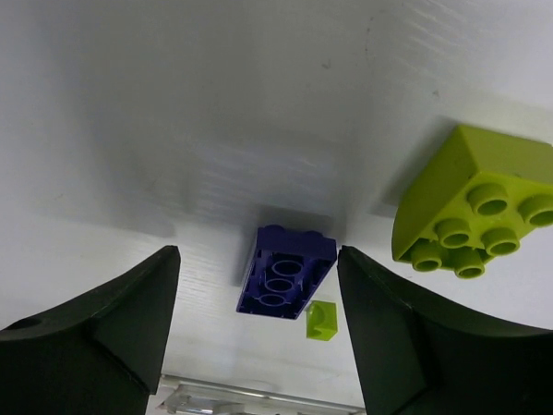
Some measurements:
Depth of the purple brick from the viewer? Give it in centimetres. Round it.
Answer: 14 cm
Before grasping the purple brick, should you move the gripper right? (yes/no)
Answer: Yes
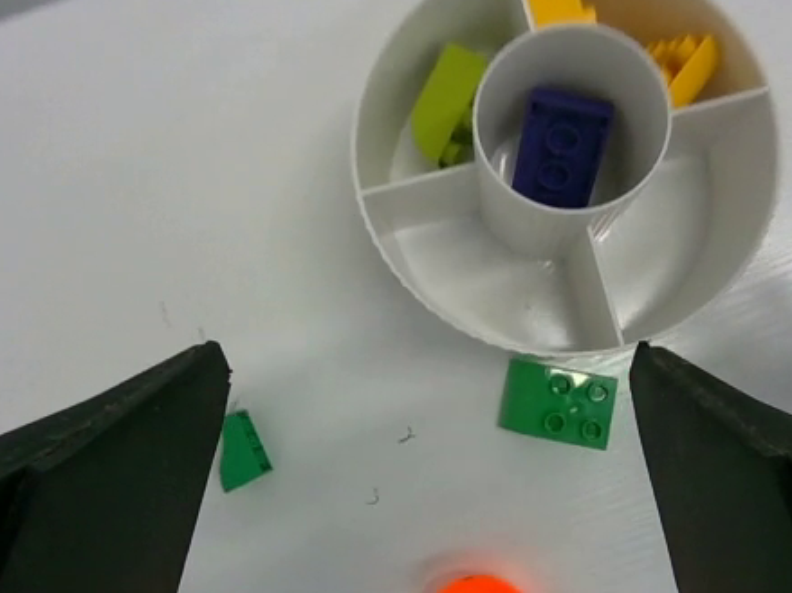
Depth of the square green brick at (x=561, y=406) from the viewer? Give it in centimetres. Round it.
Answer: 31 cm
Before grasping the square green brick at (x=561, y=406), should you move the gripper right? (yes/no)
Answer: Yes
